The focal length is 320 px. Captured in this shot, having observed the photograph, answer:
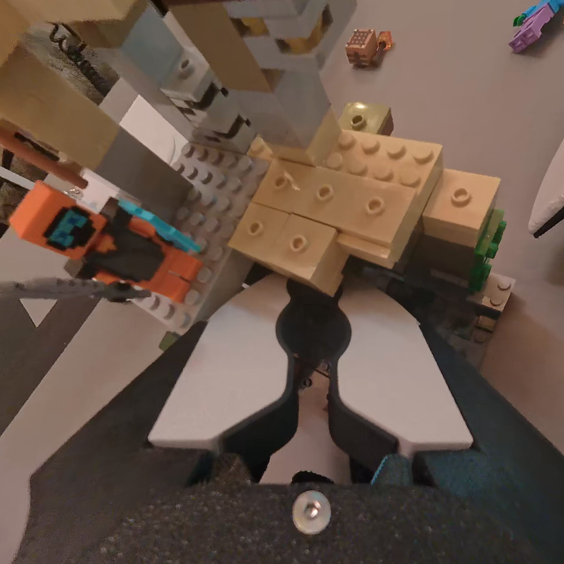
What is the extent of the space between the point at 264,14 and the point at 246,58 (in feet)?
0.040

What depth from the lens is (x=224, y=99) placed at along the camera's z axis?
10.6 centimetres

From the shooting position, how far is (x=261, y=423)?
0.219 ft

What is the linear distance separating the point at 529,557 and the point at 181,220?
0.121 meters

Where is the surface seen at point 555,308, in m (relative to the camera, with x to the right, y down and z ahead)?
(0.128, 0.013, 0.134)

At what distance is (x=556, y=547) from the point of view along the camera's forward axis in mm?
43

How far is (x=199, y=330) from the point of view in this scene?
0.306ft

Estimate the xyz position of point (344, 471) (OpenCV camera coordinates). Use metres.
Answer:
(0.032, 0.097, 0.155)

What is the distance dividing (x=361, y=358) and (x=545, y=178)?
10.7cm

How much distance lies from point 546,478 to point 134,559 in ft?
0.225

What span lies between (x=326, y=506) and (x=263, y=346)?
0.142 feet

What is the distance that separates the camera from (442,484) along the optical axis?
52mm

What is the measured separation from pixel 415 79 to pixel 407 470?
239mm

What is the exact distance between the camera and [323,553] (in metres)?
0.043

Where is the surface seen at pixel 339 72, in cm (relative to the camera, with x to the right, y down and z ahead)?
(4.5, -15.7, 24.2)

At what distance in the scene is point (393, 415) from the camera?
0.065m

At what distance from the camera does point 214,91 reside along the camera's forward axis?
0.103m

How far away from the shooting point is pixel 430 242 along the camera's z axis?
0.101 meters
